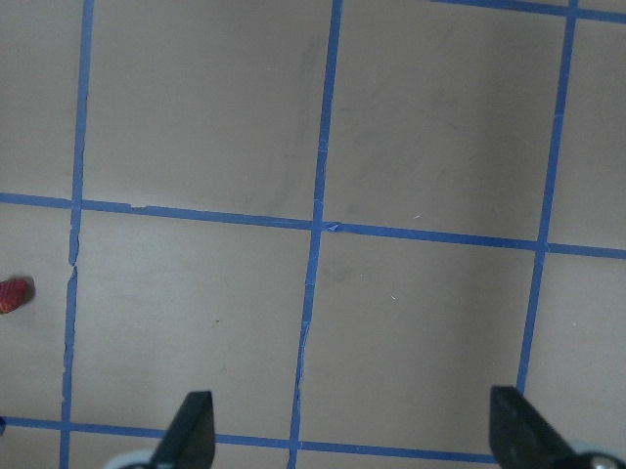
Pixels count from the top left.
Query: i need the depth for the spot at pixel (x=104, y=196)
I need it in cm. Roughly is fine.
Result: 46 cm
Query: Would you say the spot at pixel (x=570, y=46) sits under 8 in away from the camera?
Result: no
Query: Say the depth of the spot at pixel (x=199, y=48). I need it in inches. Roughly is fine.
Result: 18 in
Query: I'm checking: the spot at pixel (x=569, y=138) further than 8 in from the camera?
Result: yes
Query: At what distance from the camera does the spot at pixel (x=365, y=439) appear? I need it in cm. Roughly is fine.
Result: 49 cm
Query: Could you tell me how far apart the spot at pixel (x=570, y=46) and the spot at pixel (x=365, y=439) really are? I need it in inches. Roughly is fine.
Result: 18 in
